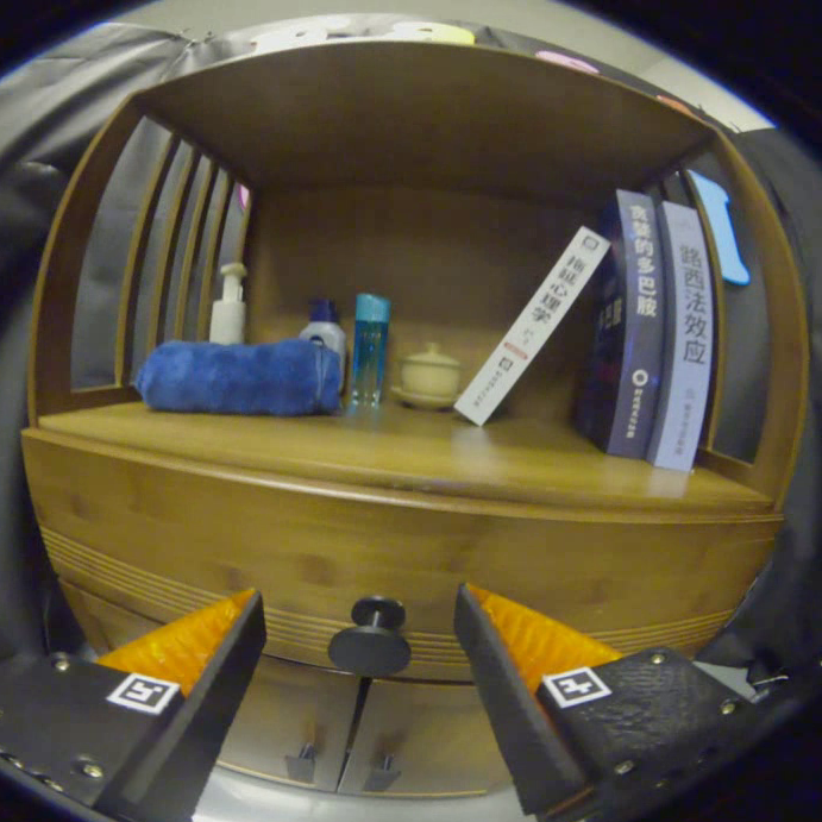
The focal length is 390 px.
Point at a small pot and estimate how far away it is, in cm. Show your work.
Pixel: (432, 370)
Endpoints: (401, 369), (459, 369)
Size in pixels = 459 - 401 = 58 px
Real size ≈ 6.4 cm
Depth = focal length * real size / size in pixels = 390 * 6.4 / 58 = 43.0 cm
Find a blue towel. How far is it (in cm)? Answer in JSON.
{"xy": [274, 378], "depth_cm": 30.0}
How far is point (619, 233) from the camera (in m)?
0.237
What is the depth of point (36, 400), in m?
0.211
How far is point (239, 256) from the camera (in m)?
0.486
